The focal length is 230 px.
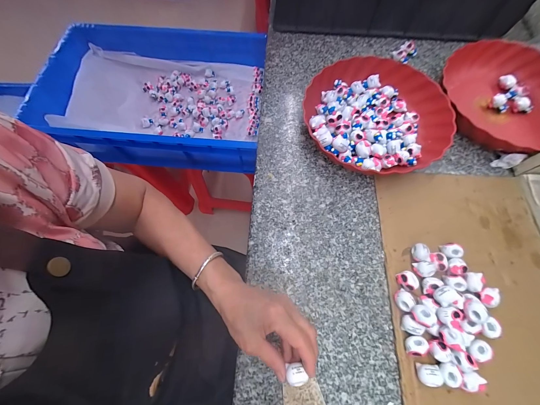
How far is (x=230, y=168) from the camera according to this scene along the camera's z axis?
68.9 cm

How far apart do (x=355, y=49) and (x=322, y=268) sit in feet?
1.56

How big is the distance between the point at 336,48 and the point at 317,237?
0.42 m

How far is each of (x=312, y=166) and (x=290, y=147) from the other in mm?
56

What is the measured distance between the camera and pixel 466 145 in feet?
1.38

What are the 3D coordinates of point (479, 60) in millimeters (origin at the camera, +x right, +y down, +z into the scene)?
(422, -286, 466)

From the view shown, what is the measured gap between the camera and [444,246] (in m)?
0.34

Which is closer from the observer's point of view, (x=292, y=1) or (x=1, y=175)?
(x=1, y=175)

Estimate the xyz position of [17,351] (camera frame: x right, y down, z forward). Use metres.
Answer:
(-0.172, 0.102, 0.158)

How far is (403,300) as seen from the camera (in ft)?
1.00

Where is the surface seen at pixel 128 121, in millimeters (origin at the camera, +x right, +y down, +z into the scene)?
(-448, -256, 736)

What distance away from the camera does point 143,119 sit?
2.322ft

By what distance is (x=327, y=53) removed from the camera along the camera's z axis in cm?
50.4

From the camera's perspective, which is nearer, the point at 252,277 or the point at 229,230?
the point at 252,277

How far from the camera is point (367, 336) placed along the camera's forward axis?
12.26 inches

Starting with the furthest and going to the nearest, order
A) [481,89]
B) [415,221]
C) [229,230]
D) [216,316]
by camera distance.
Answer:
[229,230] > [481,89] > [216,316] > [415,221]

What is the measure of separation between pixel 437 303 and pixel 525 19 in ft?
2.35

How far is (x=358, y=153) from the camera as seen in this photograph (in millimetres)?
372

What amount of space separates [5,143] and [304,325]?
31.4 centimetres

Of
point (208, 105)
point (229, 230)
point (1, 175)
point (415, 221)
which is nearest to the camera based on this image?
point (1, 175)

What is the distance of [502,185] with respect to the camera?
389 mm

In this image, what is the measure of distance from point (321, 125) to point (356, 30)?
0.30 m

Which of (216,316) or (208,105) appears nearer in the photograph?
(216,316)
